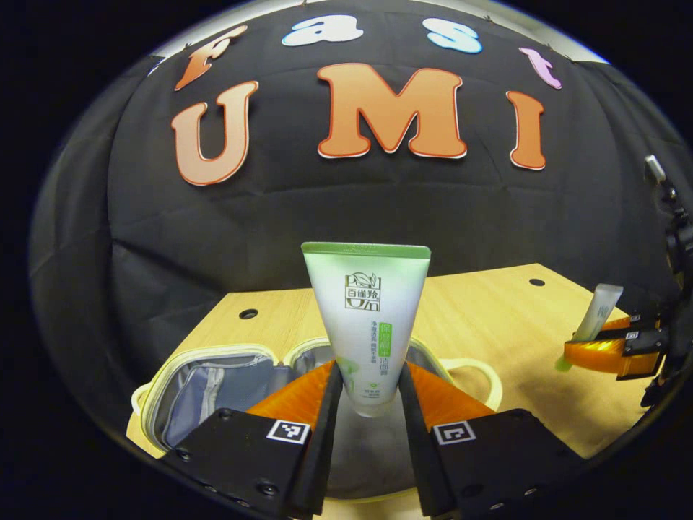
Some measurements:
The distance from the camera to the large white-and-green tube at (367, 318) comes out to 9 cm.
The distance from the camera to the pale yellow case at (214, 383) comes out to 30 cm.
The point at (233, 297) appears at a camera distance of 72 cm.
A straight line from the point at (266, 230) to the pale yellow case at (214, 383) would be 46 cm long.
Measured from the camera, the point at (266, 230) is 62 cm away.
